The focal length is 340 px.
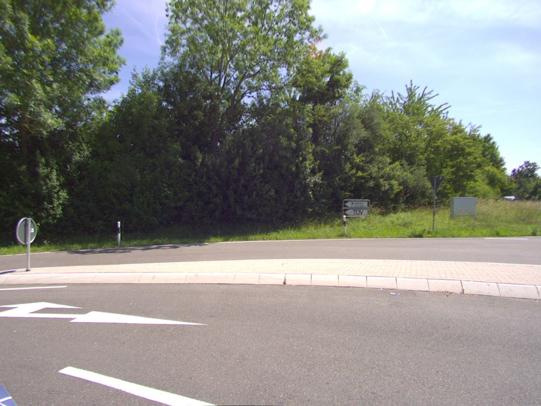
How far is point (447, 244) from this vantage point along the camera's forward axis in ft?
43.2

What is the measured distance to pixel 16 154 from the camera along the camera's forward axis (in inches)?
595

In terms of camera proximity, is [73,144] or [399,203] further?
[399,203]

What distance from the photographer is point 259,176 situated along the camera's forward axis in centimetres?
1801

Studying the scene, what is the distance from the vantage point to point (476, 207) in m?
19.9

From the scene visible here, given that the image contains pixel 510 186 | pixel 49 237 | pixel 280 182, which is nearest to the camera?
pixel 49 237

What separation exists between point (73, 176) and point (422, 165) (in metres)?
23.1

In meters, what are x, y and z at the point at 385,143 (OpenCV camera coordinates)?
(7.60, -3.88, 23.12)

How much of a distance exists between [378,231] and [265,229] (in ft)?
18.9

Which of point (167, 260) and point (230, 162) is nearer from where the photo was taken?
point (167, 260)

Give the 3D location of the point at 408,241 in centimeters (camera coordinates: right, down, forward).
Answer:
(571, 155, 1457)

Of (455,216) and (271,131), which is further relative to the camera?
(455,216)

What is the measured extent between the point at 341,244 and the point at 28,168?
1482 centimetres

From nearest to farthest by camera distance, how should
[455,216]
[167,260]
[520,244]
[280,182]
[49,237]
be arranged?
[167,260]
[520,244]
[49,237]
[280,182]
[455,216]

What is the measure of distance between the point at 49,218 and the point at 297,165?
13142 millimetres

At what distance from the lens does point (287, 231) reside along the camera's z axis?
711 inches

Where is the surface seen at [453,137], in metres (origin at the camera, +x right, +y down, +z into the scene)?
(13.79, -4.84, 26.69)

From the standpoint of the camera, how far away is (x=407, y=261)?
9570mm

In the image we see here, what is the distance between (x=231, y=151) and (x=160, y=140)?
4114mm

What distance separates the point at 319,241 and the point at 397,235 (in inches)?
165

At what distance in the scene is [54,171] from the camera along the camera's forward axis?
584 inches

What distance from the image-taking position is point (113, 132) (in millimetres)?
17132

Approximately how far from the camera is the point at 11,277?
22.7 ft
